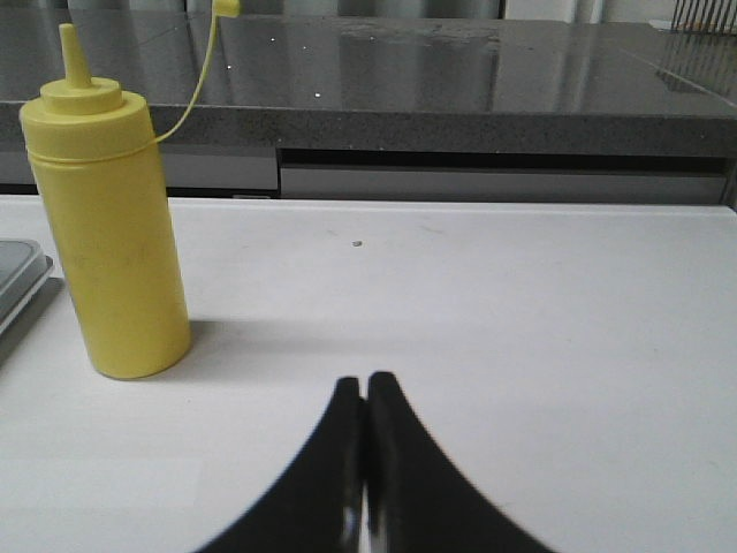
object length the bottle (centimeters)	19.5
